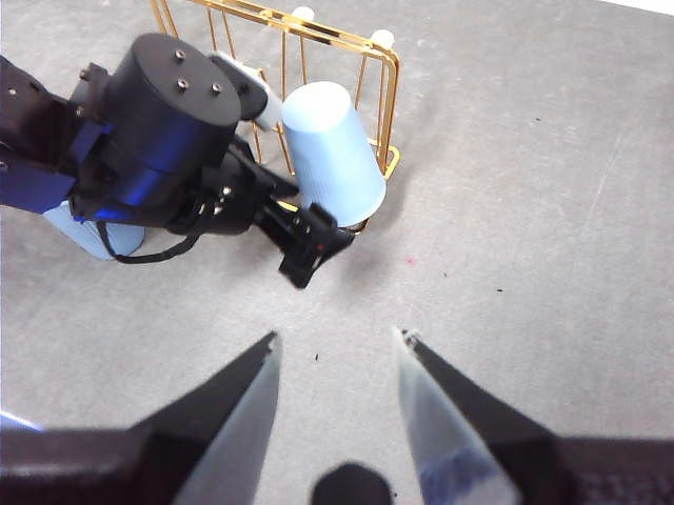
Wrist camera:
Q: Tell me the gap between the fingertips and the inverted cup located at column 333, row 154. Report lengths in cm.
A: around 25.9 centimetres
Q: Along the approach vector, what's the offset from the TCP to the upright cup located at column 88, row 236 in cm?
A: around 27.4 centimetres
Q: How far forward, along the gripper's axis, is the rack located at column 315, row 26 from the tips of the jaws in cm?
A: around 29.6 centimetres
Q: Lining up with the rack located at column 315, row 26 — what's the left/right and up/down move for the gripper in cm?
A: 2.3 centimetres left / 10.1 centimetres up
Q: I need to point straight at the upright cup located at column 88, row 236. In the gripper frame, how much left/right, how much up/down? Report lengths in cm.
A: 22.1 centimetres left / 6.5 centimetres down
